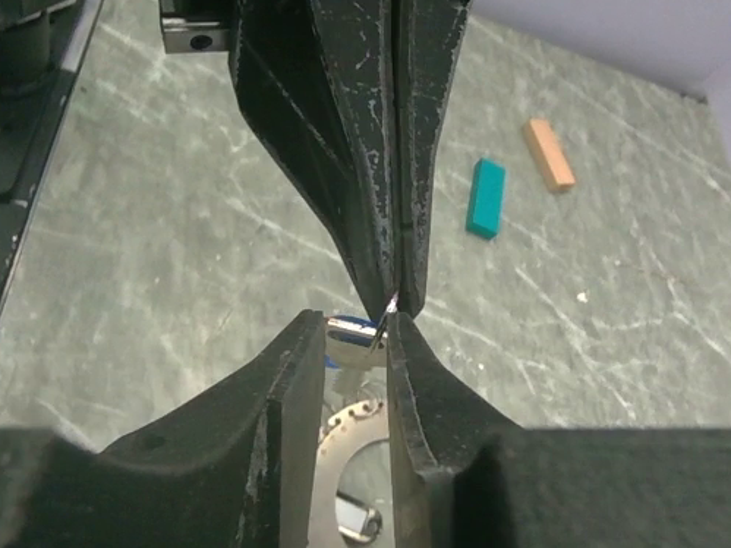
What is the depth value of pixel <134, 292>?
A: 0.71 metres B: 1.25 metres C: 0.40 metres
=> C
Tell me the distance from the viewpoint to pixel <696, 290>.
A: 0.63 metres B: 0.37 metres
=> A
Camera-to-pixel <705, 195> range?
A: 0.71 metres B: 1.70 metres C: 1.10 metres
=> A
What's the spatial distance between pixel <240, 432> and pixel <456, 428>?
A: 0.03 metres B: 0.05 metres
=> A
